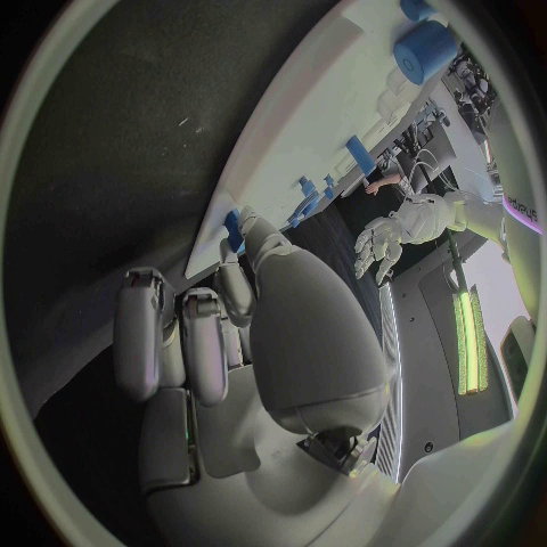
3D dist the point at (215, 262) to the point at (248, 121) (mm): 172
nearer to lens (the point at (372, 310) / the point at (215, 262)): point at (215, 262)
the point at (235, 193) depth (mm): 94
